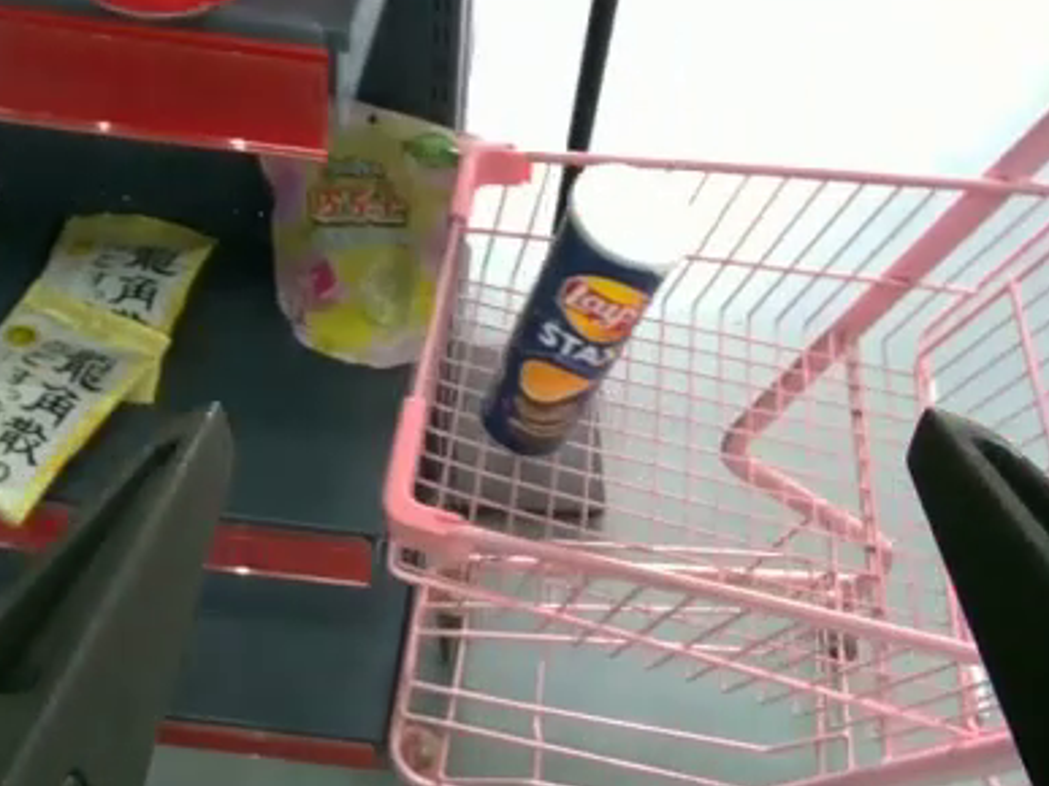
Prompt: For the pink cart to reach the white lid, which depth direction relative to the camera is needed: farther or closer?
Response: closer

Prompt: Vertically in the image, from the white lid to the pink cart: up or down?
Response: down

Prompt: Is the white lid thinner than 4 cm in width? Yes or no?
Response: no

